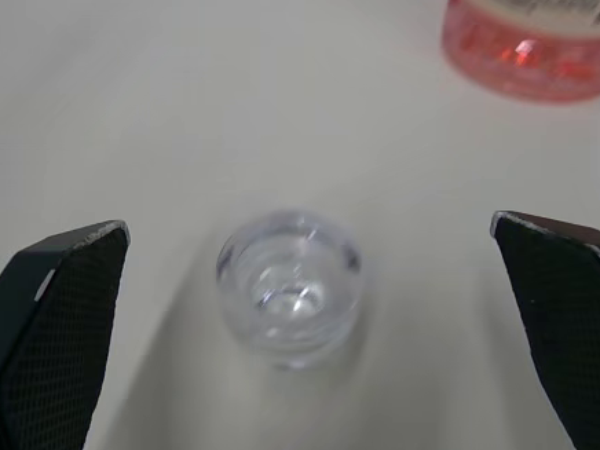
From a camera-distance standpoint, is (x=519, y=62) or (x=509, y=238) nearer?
(x=509, y=238)

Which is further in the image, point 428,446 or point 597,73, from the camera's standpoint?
point 597,73

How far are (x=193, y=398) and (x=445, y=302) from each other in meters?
0.057

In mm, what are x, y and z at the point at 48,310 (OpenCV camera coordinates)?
(-31, 11, 66)

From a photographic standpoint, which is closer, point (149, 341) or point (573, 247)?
point (573, 247)

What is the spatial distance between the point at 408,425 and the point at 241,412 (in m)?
0.032

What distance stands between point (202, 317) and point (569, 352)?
0.072 m

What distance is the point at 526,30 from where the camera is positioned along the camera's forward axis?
16.0cm

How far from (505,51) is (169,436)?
143 mm

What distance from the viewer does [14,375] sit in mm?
58

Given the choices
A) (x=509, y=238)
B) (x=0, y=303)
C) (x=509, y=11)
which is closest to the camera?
(x=0, y=303)

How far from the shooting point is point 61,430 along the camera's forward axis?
6.9 cm

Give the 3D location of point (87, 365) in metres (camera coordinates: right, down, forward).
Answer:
(-0.031, 0.021, 0.079)

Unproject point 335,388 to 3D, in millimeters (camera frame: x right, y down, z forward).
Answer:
(7, 33, 112)

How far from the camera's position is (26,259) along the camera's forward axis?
0.235 ft

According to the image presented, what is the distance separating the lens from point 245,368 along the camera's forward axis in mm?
114

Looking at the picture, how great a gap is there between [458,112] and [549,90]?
0.028m

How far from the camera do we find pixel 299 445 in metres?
0.105

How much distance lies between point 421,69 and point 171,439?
0.138 meters

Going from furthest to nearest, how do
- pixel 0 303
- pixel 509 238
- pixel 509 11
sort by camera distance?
pixel 509 11 > pixel 509 238 > pixel 0 303

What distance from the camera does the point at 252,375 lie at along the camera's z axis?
11.3 cm

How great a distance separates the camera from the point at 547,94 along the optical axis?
0.170 m

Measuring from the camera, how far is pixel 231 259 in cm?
12.9
